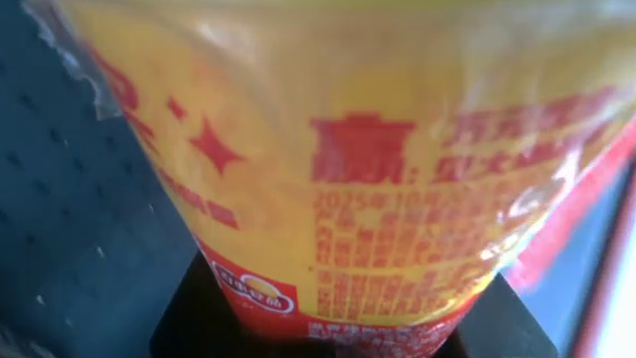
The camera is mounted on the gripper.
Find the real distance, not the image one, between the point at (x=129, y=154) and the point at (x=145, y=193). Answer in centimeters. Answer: Around 3.8 cm, point to point.
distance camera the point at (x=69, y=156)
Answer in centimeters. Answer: Close to 22.5 cm.
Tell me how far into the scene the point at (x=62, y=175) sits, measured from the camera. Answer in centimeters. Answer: Depth: 22.6 cm.
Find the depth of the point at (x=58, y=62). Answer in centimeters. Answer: Depth: 20.2 cm.
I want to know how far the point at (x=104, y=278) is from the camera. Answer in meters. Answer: I'd estimate 0.280 m.
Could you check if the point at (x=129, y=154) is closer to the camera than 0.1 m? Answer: nope
